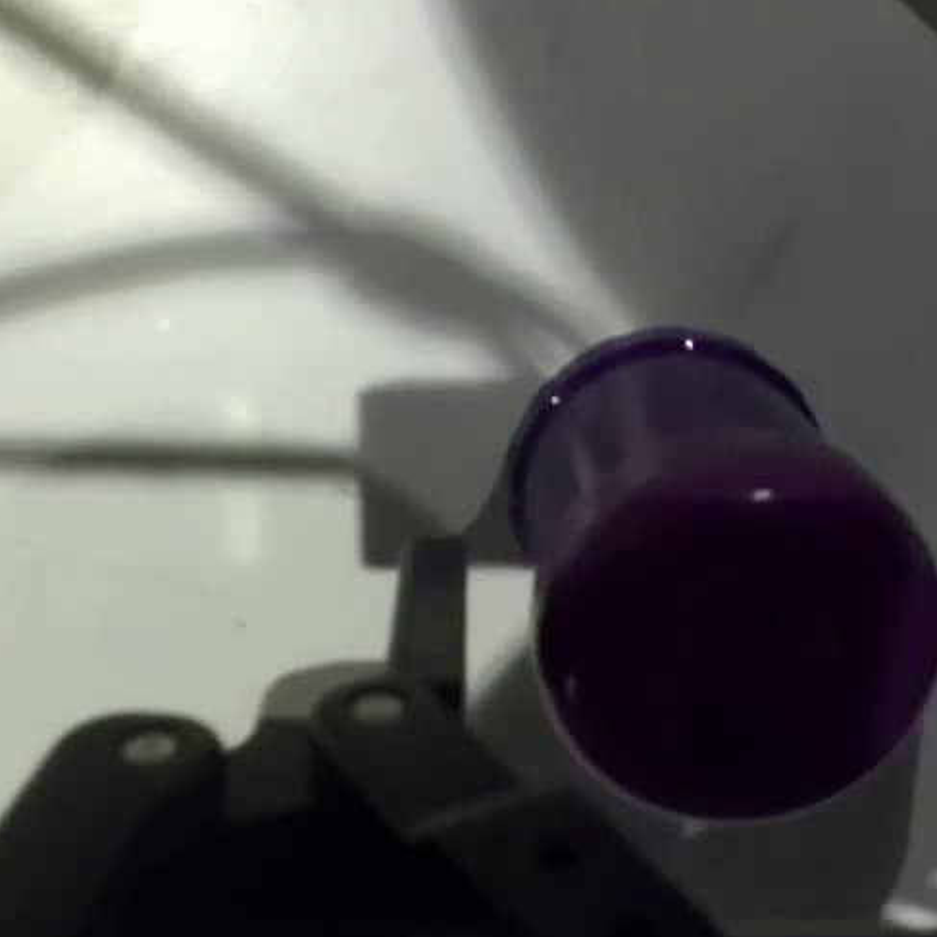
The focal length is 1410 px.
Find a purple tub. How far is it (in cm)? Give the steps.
Pixel: (730, 595)
Edge pixels: (539, 679), (872, 479)
Size in pixels = √((872 - 539)² + (679 - 479)²) = 388 px
Actual size ≈ 4.1 cm
Distance from the camera = focal length · actual size / size in pixels = 1410 · 4.1 / 388 = 14.9 cm
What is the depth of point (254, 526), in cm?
20.4
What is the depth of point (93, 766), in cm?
11.1
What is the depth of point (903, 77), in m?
0.186
